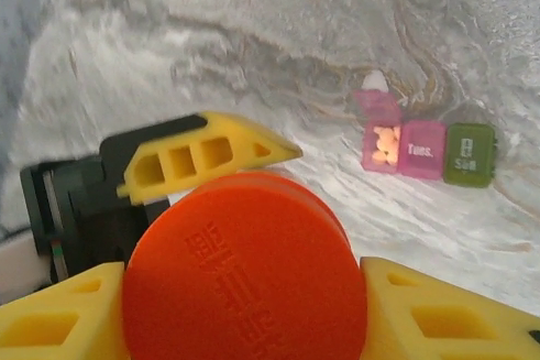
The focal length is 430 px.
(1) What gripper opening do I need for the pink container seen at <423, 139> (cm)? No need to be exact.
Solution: about 3 cm
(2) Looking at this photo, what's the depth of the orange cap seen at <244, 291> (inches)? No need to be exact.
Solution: about 3 in
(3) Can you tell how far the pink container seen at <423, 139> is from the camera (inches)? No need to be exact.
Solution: about 12 in
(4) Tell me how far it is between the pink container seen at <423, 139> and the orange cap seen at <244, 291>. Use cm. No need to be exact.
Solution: about 25 cm
